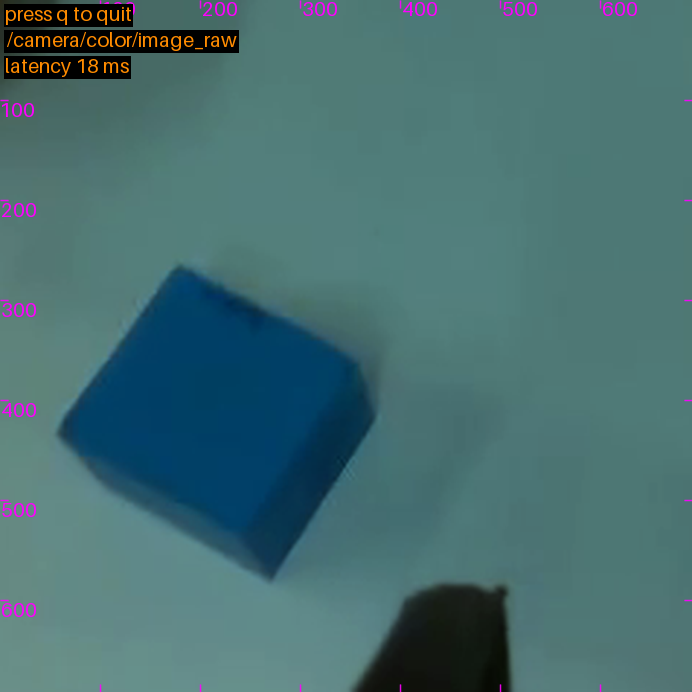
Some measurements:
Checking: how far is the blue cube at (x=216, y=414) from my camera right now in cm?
40.2 centimetres
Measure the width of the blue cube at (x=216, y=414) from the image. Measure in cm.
6.1 centimetres
